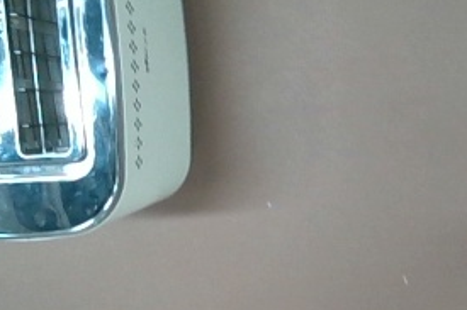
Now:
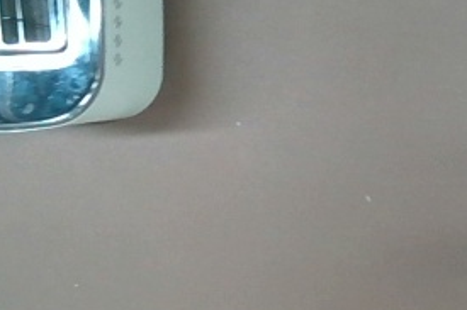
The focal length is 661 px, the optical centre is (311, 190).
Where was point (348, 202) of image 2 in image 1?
[385, 284]
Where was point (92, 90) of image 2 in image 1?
[114, 193]
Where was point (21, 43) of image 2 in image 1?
[40, 151]
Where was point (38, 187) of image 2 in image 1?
[71, 271]
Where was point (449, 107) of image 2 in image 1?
out of view
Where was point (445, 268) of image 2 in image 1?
out of view
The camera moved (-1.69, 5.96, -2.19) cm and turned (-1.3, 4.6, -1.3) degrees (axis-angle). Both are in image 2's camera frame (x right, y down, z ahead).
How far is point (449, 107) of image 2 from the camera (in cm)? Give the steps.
In image 1: out of view, so can't triangulate
Depth by eye ≈ 58.5 cm
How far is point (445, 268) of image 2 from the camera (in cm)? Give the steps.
In image 1: out of view, so can't triangulate
Depth by eye ≈ 60.0 cm
